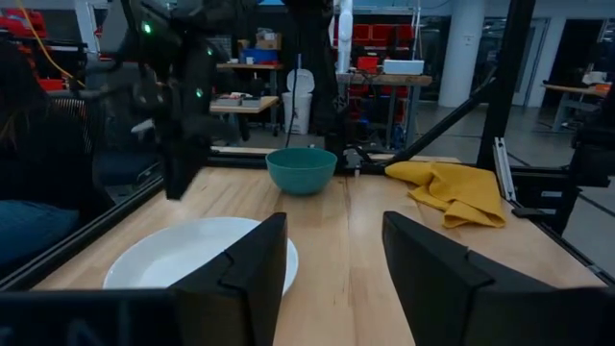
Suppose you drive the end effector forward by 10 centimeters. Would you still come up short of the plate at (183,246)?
yes

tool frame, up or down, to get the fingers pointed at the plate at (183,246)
down

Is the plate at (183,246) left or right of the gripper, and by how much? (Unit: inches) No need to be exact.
8 inches left

